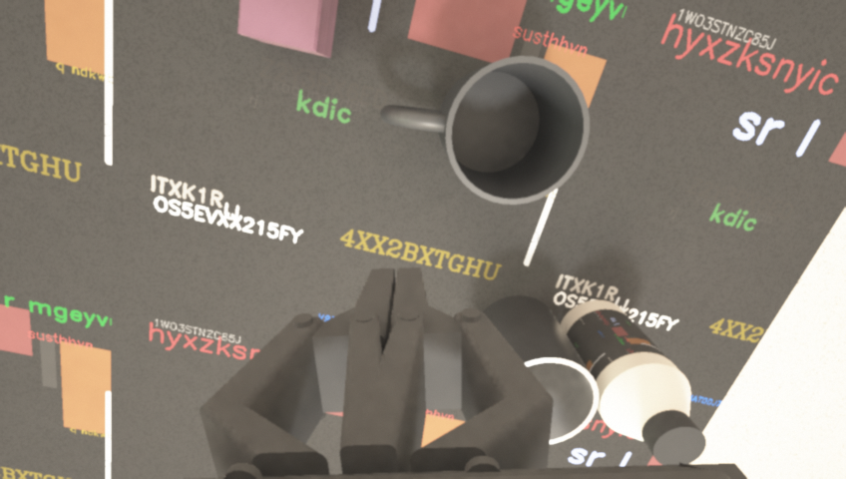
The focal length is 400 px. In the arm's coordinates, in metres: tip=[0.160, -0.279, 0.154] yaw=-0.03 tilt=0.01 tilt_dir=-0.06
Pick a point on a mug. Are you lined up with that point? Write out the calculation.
Mug: pixel (508, 128)
Going straight down, the gripper lands at: (408, 187)
Offset right in the picture ~ 0.072 m
Offset up in the picture ~ 0.041 m
Picture right, in the arm's axes = (cos(yaw), sin(yaw)) = (cos(-0.03), sin(-0.03)) = (1.000, -0.030)
Picture up, in the arm's axes = (-sin(yaw), cos(yaw)) = (0.030, 1.000)
Move = offset right * picture right + offset up * picture up = 0.072 * (1.000, -0.030) + 0.041 * (0.030, 1.000) = (0.073, 0.039) m
Target = tip + move = (0.160, -0.279) + (0.073, 0.039) = (0.233, -0.240) m
Distance to move = sqrt(0.073**2 + 0.039**2) = 0.083 m
Lined up (within 0.02 m)? 0.083 >= 0.02, so no
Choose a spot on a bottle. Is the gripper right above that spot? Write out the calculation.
Bottle: pixel (634, 382)
Going straight down, the gripper lands at: (408, 187)
Offset right in the picture ~ 0.138 m
Offset up in the picture ~ -0.108 m
Picture right, in the arm's axes = (cos(yaw), sin(yaw)) = (cos(-0.03), sin(-0.03)) = (1.000, -0.030)
Picture up, in the arm's axes = (-sin(yaw), cos(yaw)) = (0.030, 1.000)
Move = offset right * picture right + offset up * picture up = 0.138 * (1.000, -0.030) + (-0.108) * (0.030, 1.000) = (0.135, -0.112) m
Target = tip + move = (0.160, -0.279) + (0.135, -0.112) = (0.295, -0.391) m
Distance to move = sqrt(0.135**2 + (-0.112)**2) = 0.175 m
Lined up (within 0.02 m)? 0.175 >= 0.02, so no
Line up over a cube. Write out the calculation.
Cube: pixel (290, 23)
Going straight down, the gripper lands at: (408, 187)
Offset right in the picture ~ -0.059 m
Offset up in the picture ~ 0.104 m
Picture right, in the arm's axes = (cos(yaw), sin(yaw)) = (cos(-0.03), sin(-0.03)) = (1.000, -0.030)
Picture up, in the arm's axes = (-sin(yaw), cos(yaw)) = (0.030, 1.000)
Move = offset right * picture right + offset up * picture up = -0.059 * (1.000, -0.030) + 0.104 * (0.030, 1.000) = (-0.056, 0.106) m
Target = tip + move = (0.160, -0.279) + (-0.056, 0.106) = (0.104, -0.173) m
Distance to move = sqrt((-0.056)**2 + 0.106**2) = 0.120 m
Lined up to begin with (within 0.02 m)? 0.120 >= 0.02, so no
